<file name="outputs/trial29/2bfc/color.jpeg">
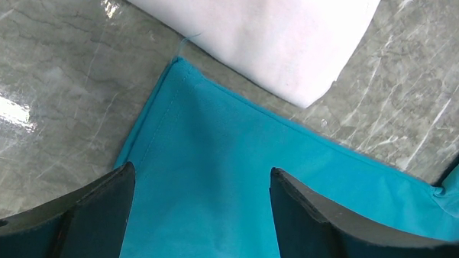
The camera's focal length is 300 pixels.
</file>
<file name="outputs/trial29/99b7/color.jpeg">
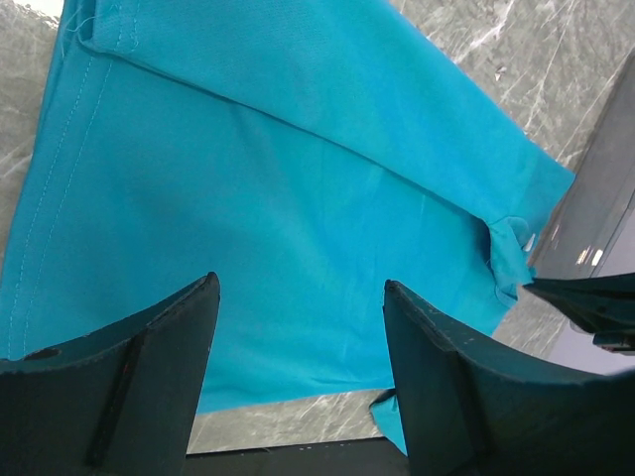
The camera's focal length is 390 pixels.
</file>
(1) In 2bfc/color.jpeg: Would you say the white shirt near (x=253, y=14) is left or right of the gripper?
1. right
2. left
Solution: 1
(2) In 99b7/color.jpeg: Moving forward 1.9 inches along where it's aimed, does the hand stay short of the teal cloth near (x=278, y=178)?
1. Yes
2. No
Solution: 1
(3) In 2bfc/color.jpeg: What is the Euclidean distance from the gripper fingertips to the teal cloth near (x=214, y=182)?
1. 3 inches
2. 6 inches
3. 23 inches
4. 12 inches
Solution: 1
